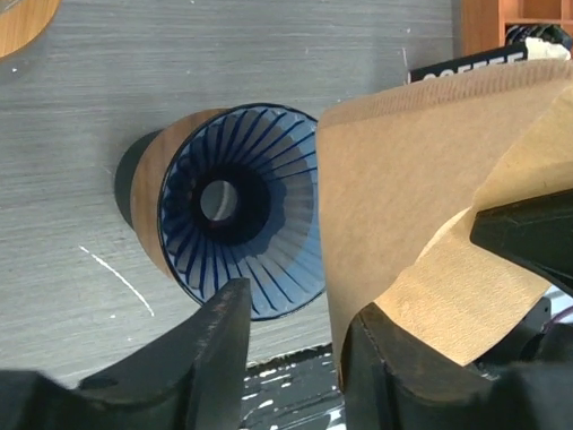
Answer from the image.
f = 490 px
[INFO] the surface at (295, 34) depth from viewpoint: 422 mm
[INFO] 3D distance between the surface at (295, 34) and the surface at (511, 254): 314 mm
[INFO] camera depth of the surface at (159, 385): 71 mm
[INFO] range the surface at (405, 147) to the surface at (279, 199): 132 mm
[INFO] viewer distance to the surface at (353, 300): 125 mm
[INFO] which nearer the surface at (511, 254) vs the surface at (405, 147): the surface at (405, 147)
